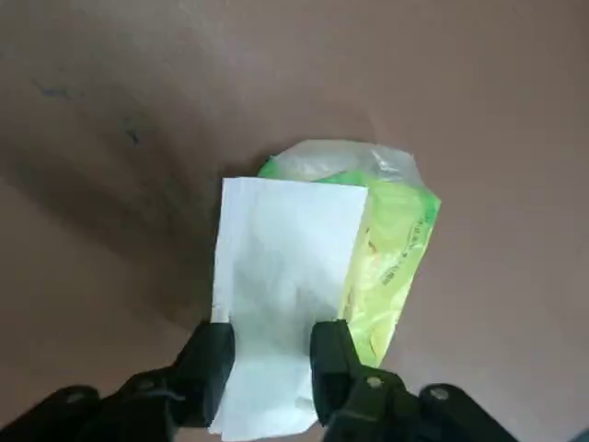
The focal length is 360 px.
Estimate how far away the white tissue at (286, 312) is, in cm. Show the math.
Physical size ~ 5.2 cm
Edges: (213, 304), (332, 318)
Size in the image = sqrt((332 - 213)**2 + (318 - 304)**2) = 120 px
Depth = focal length * physical size / size in the image = 360 * 5.2 / 120 = 15.6 cm
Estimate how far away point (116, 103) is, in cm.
15.6
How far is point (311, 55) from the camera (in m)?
0.174
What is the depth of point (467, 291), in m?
0.274
